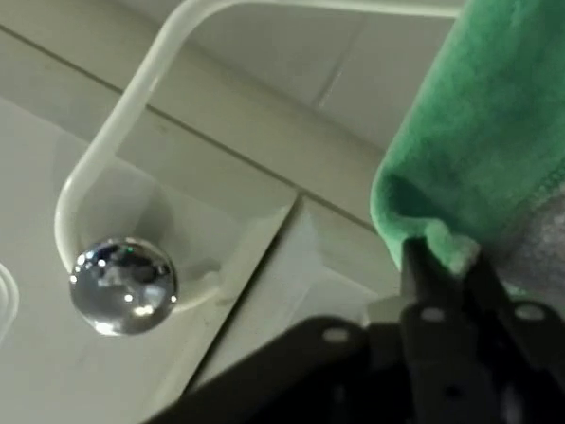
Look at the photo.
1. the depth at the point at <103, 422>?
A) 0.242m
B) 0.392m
A
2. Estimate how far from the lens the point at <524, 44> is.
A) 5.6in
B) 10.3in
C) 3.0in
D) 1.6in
A
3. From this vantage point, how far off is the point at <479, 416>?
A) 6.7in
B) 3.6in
B
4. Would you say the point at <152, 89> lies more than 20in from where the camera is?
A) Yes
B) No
B
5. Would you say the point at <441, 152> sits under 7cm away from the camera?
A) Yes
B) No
B
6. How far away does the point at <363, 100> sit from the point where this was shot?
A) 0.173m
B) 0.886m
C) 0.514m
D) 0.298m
C
